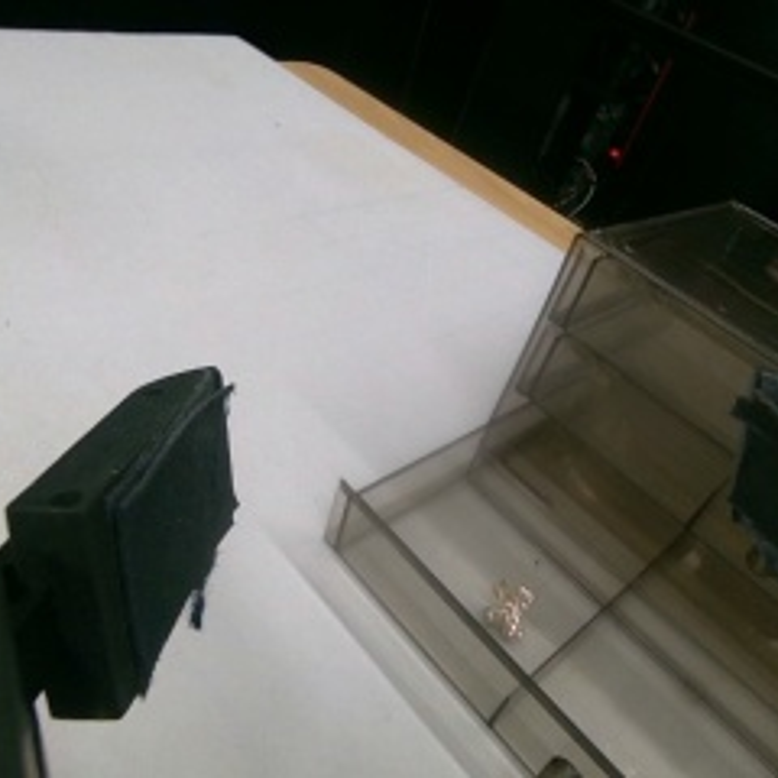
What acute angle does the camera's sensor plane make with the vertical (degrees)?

38

